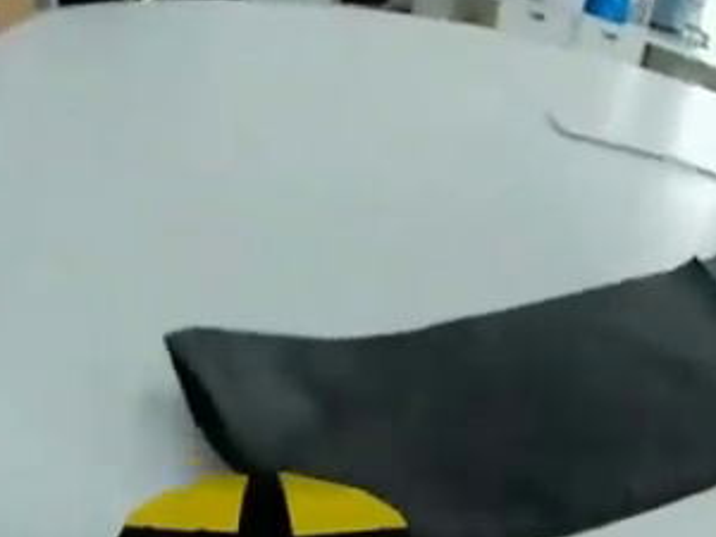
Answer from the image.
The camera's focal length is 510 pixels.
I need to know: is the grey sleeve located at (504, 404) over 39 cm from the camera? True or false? False.
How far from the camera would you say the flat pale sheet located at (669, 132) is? 56.1 cm.
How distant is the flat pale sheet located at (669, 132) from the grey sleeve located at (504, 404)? 57.0 cm.
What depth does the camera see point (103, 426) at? 16.2 cm.
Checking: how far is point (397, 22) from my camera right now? 83.9 cm.
